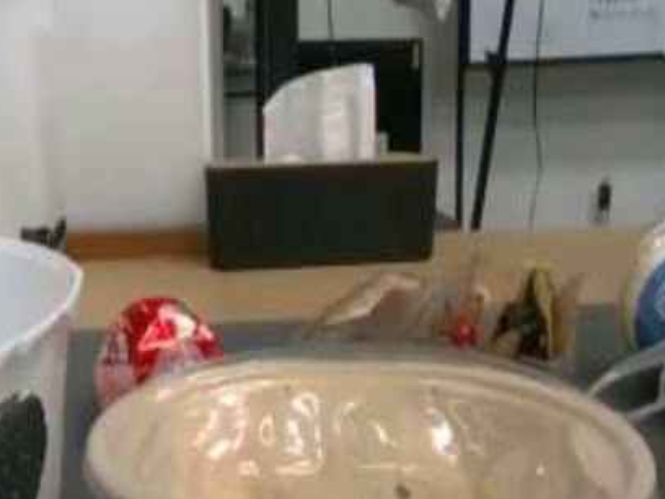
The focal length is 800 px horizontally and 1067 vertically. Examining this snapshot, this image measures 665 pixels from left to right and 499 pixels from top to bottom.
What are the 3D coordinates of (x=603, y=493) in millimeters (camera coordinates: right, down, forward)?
(97, 65, 281)

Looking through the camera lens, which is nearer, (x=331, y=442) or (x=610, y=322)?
(x=331, y=442)

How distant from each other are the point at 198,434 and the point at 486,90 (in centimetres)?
263.7

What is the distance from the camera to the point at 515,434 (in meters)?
0.338

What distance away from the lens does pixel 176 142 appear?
2.704 ft

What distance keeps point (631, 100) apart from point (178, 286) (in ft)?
9.023

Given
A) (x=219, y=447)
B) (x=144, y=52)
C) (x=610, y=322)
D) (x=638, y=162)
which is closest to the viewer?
(x=219, y=447)

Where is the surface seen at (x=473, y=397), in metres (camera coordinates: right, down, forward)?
(0.063, 0.050, 0.352)

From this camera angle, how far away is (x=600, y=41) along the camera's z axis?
279.9cm

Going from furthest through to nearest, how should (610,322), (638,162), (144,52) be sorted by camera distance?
1. (638,162)
2. (144,52)
3. (610,322)

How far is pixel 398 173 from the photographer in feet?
2.595

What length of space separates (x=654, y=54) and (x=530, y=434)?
2.764 metres

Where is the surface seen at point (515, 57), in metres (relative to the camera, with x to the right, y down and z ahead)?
(0.624, -0.482, 2.762)

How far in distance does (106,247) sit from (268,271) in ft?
0.587

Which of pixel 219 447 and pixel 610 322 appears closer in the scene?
pixel 219 447

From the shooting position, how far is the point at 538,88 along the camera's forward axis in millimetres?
3067

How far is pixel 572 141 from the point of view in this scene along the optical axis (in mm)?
3130

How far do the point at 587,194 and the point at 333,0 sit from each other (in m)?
1.186

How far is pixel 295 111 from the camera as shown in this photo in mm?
802

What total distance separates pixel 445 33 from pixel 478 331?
2390 millimetres

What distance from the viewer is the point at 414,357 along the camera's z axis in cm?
36.8

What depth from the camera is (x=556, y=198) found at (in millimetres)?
3166
